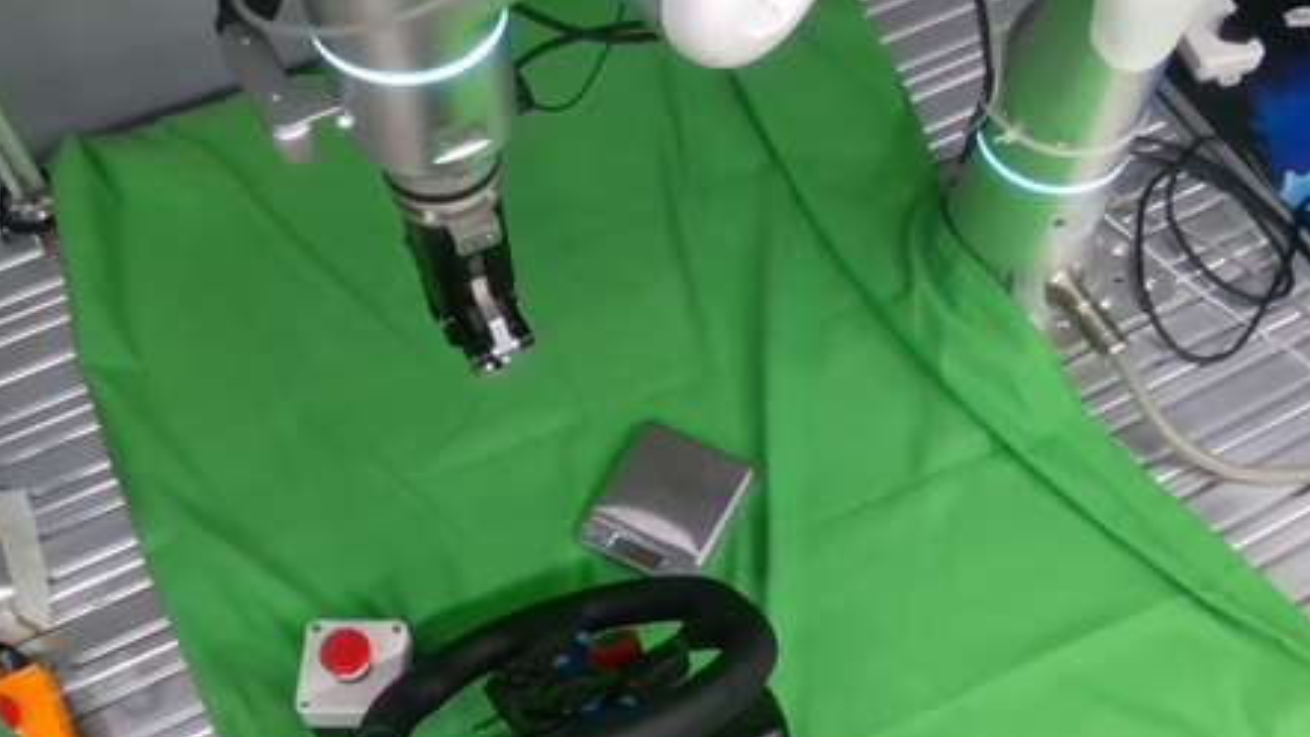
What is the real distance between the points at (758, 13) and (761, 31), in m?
0.013
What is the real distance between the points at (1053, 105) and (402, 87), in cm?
52.4
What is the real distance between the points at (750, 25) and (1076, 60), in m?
0.417
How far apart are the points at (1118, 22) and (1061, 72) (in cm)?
7.0
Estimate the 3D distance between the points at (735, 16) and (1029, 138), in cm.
47.8
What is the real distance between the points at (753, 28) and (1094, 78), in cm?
42.7
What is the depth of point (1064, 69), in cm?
97.5
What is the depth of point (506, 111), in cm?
74.0
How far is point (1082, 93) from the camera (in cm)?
98.5
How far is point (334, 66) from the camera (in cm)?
70.0
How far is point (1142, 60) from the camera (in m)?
0.963
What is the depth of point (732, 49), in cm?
64.4
